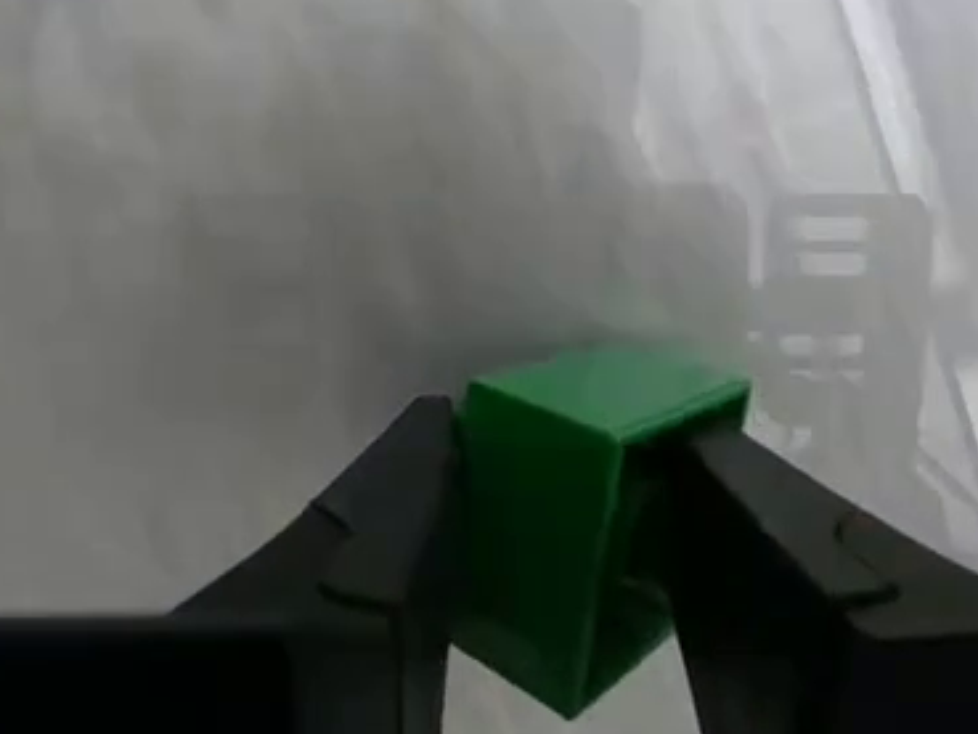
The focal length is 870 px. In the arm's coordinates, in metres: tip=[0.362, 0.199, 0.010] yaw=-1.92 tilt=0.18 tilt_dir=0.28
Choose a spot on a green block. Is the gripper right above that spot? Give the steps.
Green block: at (563, 621)
Where the gripper would land: (555, 433)
Offset right in the picture ≈ 0.002 m
Offset up in the picture ≈ -0.014 m
Picture right, in the arm's axes = (cos(yaw), sin(yaw)) = (cos(-1.92), sin(-1.92)) = (-0.342, -0.940)
Picture up, in the arm's axes = (-sin(yaw), cos(yaw)) = (0.940, -0.342)
Move = offset right × picture right + offset up × picture up = 0.002 × (-0.342, -0.940) + (-0.014) × (0.940, -0.342) = (-0.014, 0.003) m
Goal = tip + move = (0.362, 0.199) + (-0.014, 0.003) = (0.348, 0.202) m
Length of the move = √((-0.014)² + 0.003²) = 0.014 m
Lined up (within 0.02 m)? 0.014 < 0.02, so yes
